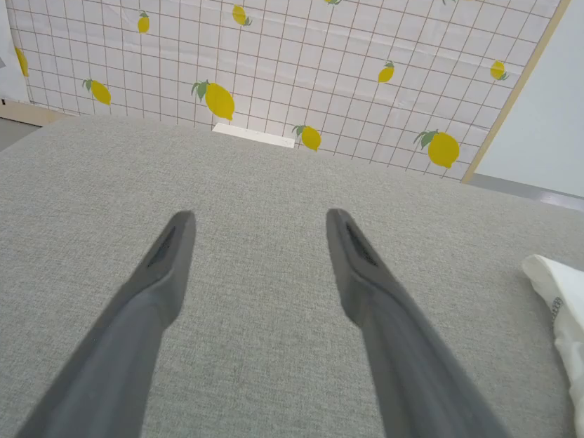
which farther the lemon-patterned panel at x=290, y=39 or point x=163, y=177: The lemon-patterned panel at x=290, y=39.
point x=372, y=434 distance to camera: 7.2 inches.
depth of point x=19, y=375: 6.3 inches.
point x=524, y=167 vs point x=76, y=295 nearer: Point x=76, y=295.
